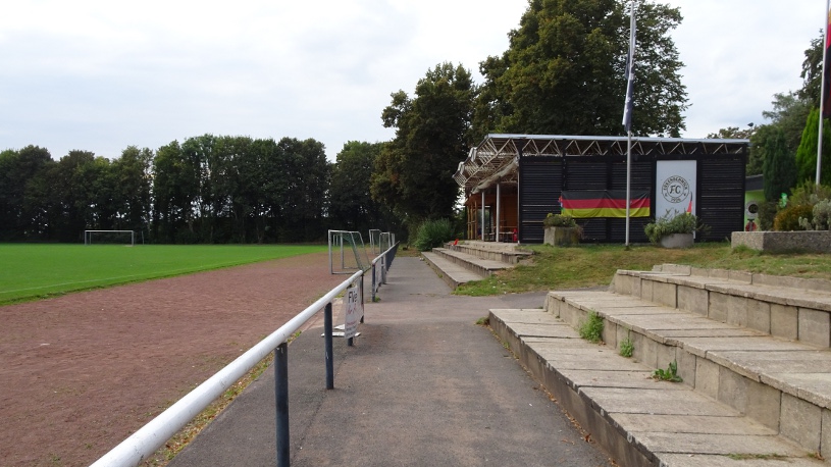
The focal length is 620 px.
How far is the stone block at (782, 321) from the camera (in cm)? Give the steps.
Edge pixels: (785, 305), (786, 338)
Real size: about 23.5 cm
Size in pixels = sqrt((786 - 785)^2 + (338 - 305)^2) = 33 px
Depth = focal length * real size / size in pixels = 620 * 23.5 / 33 = 441.5 cm
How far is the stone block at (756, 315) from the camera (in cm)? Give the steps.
Edge pixels: (758, 300), (758, 330)
Real size: about 22.8 cm
Size in pixels = 330 - 300 = 30 px
Depth = focal length * real size / size in pixels = 620 * 22.8 / 30 = 471.2 cm
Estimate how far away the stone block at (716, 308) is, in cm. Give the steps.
Edge pixels: (718, 292), (717, 320)
Real size: about 24.1 cm
Size in pixels = sqrt((718 - 717)^2 + (320 - 292)^2) = 28 px
Depth = focal length * real size / size in pixels = 620 * 24.1 / 28 = 533.6 cm
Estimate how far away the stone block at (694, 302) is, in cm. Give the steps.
Edge pixels: (677, 300), (708, 300)
Real size: about 28.9 cm
Size in pixels = 708 - 677 = 31 px
Depth = focal length * real size / size in pixels = 620 * 28.9 / 31 = 578.0 cm
